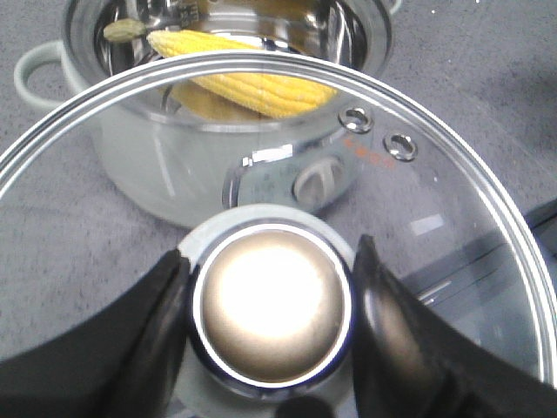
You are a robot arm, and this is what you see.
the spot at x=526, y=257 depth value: 17.3 cm.
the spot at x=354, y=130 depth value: 29.4 cm.
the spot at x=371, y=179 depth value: 40.8 cm.
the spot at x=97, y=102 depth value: 18.2 cm.
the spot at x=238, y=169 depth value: 26.9 cm.
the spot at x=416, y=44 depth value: 54.0 cm.
